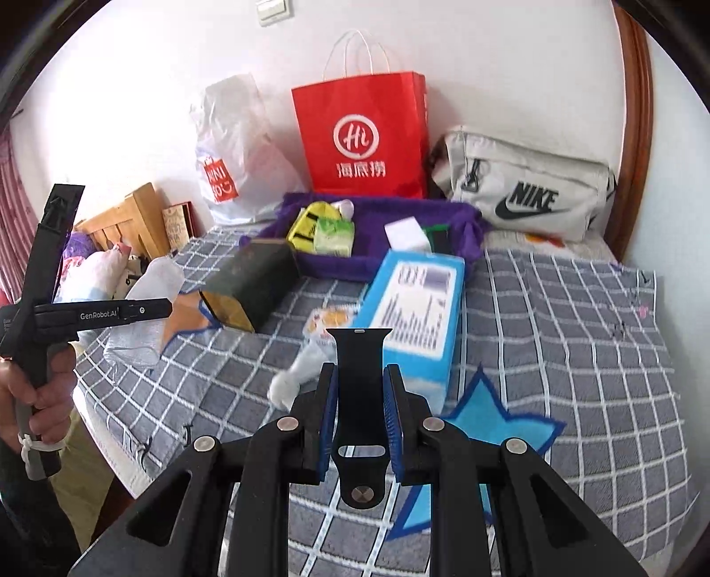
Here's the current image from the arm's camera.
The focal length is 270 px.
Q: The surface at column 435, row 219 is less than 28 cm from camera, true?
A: no
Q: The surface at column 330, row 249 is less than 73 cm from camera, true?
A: yes
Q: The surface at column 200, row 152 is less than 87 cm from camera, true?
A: yes
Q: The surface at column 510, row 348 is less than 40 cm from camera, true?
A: yes
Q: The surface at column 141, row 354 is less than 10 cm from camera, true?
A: no
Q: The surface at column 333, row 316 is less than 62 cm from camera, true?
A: yes
